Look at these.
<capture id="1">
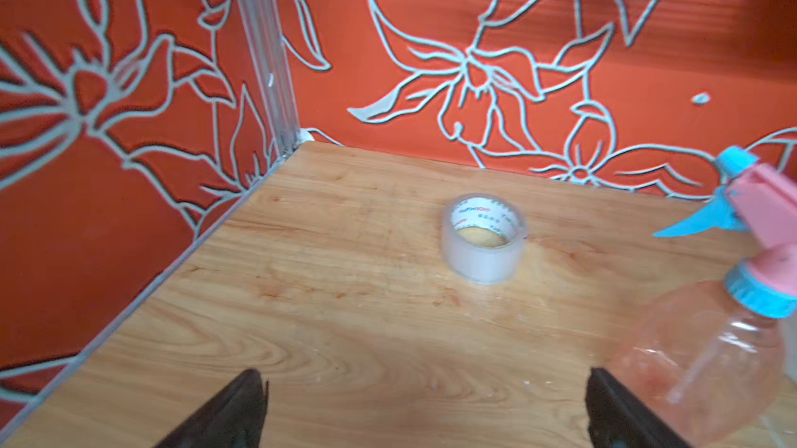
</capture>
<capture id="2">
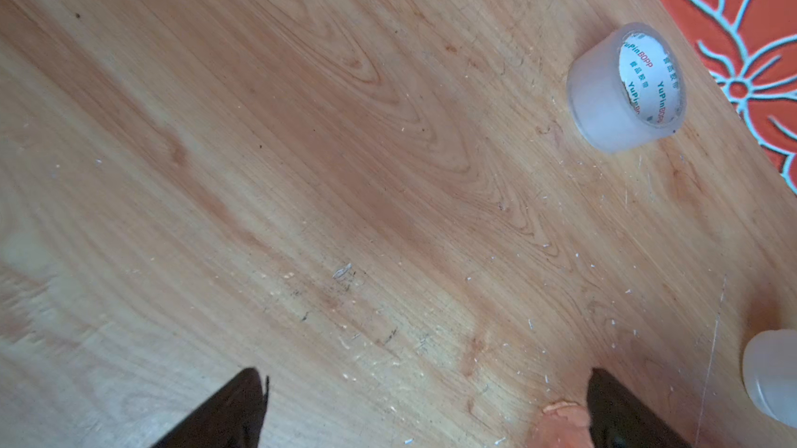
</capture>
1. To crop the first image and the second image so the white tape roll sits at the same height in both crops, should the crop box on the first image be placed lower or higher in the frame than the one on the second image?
Lower.
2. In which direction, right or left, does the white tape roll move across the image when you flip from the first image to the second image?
Right.
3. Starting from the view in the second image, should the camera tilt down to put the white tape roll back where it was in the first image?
No.
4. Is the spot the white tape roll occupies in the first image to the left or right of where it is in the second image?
Left.
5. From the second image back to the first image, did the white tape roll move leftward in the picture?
Yes.
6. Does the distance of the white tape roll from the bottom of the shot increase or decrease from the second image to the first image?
Decrease.
